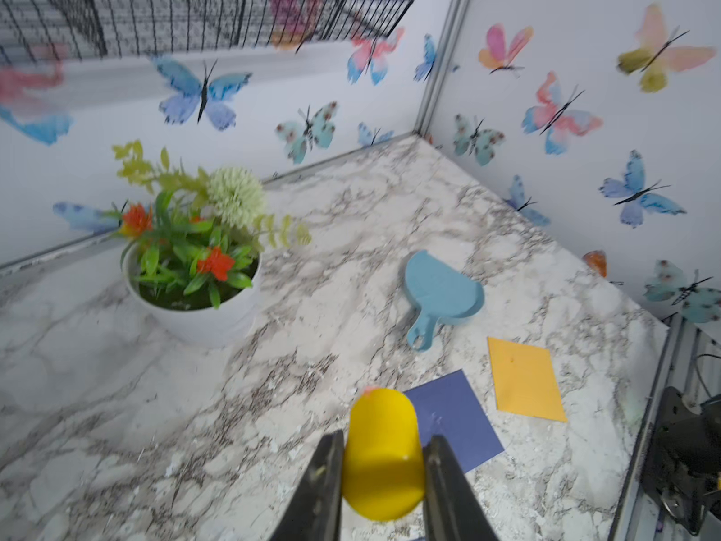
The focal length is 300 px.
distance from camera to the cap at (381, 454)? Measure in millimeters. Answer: Approximately 77 mm
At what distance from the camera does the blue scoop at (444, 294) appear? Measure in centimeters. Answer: Approximately 50.6 cm
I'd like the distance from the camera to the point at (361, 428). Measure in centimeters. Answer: Approximately 8.7 cm
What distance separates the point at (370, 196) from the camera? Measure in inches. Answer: Approximately 24.4 in
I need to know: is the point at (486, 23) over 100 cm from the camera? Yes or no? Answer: No
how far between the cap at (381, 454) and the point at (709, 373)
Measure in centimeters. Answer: Approximately 77.5 cm
